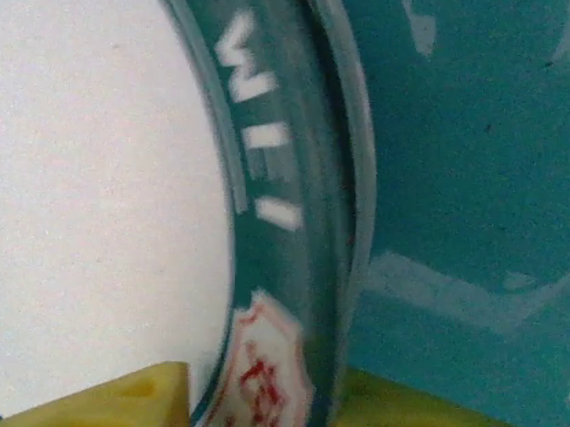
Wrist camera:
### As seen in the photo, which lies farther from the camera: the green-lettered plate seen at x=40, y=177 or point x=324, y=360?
the green-lettered plate seen at x=40, y=177

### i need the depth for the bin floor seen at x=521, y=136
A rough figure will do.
approximately 106 millimeters

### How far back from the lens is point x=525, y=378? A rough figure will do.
approximately 123 millimeters

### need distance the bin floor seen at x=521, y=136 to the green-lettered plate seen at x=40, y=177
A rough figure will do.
approximately 103 millimeters

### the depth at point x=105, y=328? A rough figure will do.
approximately 121 millimeters

